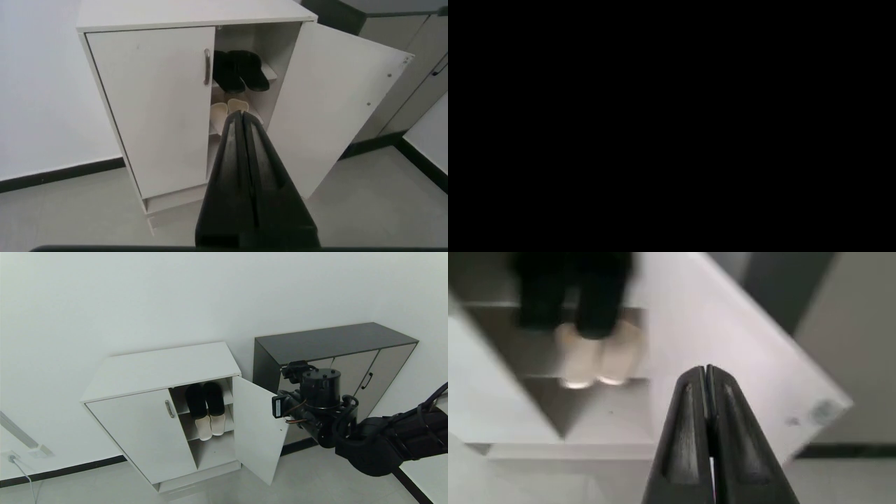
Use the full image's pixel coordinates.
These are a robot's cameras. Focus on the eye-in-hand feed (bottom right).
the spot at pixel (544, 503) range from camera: 1.075 m.
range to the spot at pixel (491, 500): 1.088 m.
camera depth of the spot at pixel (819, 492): 1.044 m.
